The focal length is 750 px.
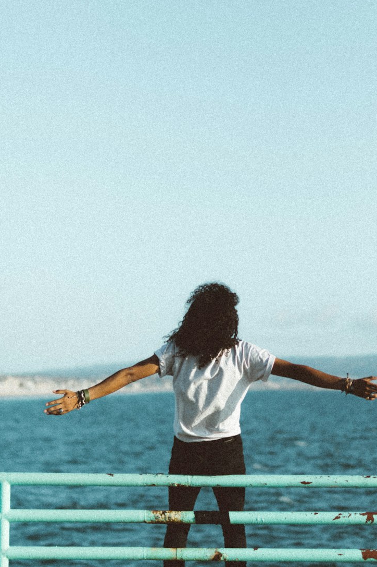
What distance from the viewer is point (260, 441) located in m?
52.9

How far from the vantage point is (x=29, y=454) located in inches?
1701

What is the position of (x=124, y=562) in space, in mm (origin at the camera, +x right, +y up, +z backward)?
(-1273, -5545, -15043)

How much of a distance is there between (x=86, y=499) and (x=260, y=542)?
7971mm

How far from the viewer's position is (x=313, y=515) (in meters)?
4.19

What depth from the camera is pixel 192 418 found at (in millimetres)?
4216

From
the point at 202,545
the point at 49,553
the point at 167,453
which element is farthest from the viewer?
the point at 167,453

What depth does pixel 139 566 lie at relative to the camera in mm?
14988

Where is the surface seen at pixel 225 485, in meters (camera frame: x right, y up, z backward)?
(0.20, -1.11, -4.11)

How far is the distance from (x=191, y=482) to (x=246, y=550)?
0.46m

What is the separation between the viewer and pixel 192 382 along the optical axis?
422 cm

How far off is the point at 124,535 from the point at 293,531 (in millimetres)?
4052

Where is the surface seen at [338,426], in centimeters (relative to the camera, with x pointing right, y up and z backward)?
(1432, -1368, -7118)

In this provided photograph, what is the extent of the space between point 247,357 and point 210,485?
29.2 inches

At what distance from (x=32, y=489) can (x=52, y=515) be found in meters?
22.2

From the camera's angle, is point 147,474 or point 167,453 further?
point 167,453

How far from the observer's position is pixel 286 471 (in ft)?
109

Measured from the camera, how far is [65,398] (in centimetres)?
400

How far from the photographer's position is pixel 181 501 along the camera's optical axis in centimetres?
423

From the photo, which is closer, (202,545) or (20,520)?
(20,520)

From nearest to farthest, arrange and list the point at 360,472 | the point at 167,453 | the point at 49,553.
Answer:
the point at 49,553
the point at 360,472
the point at 167,453

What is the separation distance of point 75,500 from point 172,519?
1936 centimetres

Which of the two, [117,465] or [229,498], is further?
[117,465]
